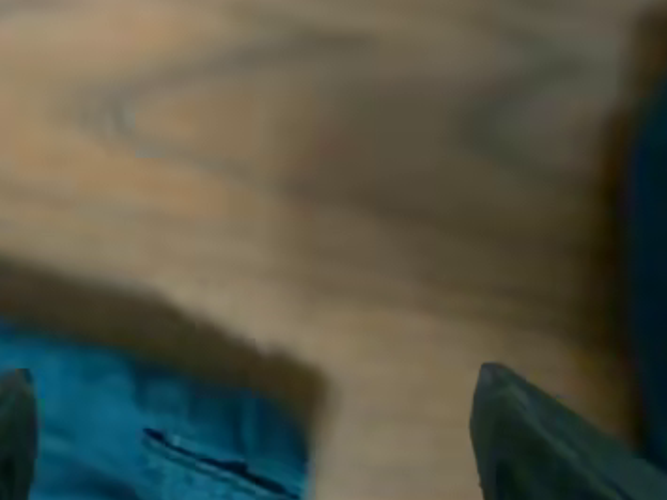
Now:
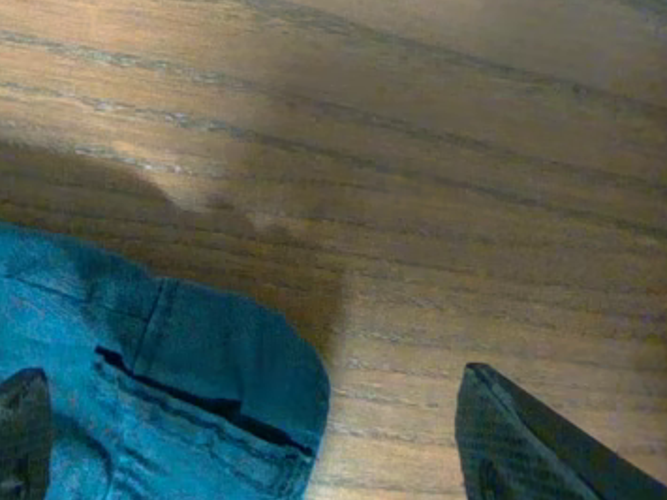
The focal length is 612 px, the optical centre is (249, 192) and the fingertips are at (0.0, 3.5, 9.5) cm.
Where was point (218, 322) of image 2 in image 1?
[230, 408]
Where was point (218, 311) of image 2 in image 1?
[231, 400]
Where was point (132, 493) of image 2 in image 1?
out of view
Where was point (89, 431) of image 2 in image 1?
[138, 494]
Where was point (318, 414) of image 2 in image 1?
[302, 471]
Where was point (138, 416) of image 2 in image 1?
[175, 478]
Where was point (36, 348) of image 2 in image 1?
[102, 433]
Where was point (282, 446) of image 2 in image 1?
[278, 494]
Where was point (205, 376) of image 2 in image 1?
[222, 446]
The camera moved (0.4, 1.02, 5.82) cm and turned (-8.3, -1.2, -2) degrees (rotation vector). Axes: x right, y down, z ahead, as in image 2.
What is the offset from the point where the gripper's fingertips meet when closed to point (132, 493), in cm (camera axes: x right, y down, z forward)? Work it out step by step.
Match in image 1: out of view, so can't triangulate
Estimated depth ≈ 13.6 cm
Right of the camera = (x − centre x) × depth / focal length = (132 − 249) × 13.6 / 612 = -2.6 cm
Down from the camera = (y − centre y) × depth / focal length = (493 − 192) × 13.6 / 612 = 6.7 cm
Offset = (right, down, depth) − fingertips = (-2.6, 6.7, 13.6) − (0.0, 3.5, 9.5) = (-2.6, 3.2, 4.1) cm
If I closed now, would that point be between the fingertips? no
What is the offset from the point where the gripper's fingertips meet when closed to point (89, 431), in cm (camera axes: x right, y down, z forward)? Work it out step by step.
Match in image 1: (138, 494)
Lens distortion: small
Corrected for the turn = (138, 494) rotated by (8.3, 1.2, 2) degrees = (149, 386)
Parallax in x = 149 − 89 = 60 px
Pixels from centre = 149 − 249 = -100 px
Depth = (focal length × move right − pixels from centre × move ahead) / parallax = (612 × 0.4 − (-100) × 5.82) / 60 = (244.8 − (-582)) / 60 = 826.8 / 60 = 13.8 cm
Right of the camera = (x − centre x) × depth / focal length = (89 − 249) × 13.8 / 612 = -3.6 cm
Down from the camera = (y − centre y) × depth / focal length = (431 − 192) × 13.8 / 612 = 5.4 cm
Offset = (right, down, depth) − fingertips = (-3.6, 5.4, 13.8) − (0.0, 3.5, 9.5) = (-3.6, 1.9, 4.3) cm
If I closed now, would that point be between the fingertips? no
